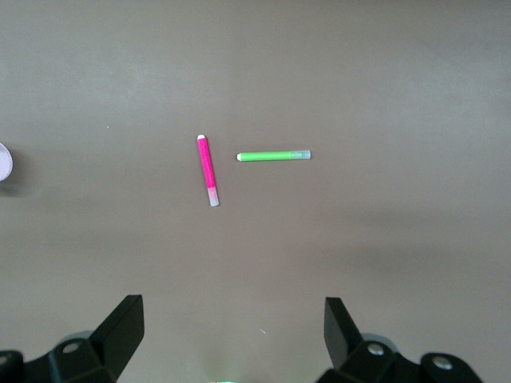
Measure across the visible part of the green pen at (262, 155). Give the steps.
Physical span ≈ 13.4 cm
Edges: (236, 157), (310, 154)
Apparent span = sqrt((310 - 236)^2 + (157 - 154)^2) = 74 px
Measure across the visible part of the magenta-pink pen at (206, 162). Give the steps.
Physical span ≈ 13.3 cm
Edges: (200, 134), (215, 205)
Apparent span = sqrt((215 - 200)^2 + (205 - 134)^2) = 73 px
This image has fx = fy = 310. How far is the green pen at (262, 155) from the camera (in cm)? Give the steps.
Distance = focal length * physical span / apparent span = 310 * 13.4 / 74 = 56.1 cm
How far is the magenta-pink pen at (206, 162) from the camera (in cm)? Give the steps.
Distance = focal length * physical span / apparent span = 310 * 13.3 / 73 = 56.5 cm
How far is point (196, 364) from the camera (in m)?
0.66
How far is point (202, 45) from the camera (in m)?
0.54
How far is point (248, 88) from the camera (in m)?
0.55
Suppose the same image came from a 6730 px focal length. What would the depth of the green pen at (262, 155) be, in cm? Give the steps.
Distance = focal length * physical span / apparent span = 6730 * 13.4 / 74 = 1218.7 cm
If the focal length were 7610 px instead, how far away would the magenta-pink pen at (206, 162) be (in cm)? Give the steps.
Distance = focal length * physical span / apparent span = 7610 * 13.3 / 73 = 1386.5 cm
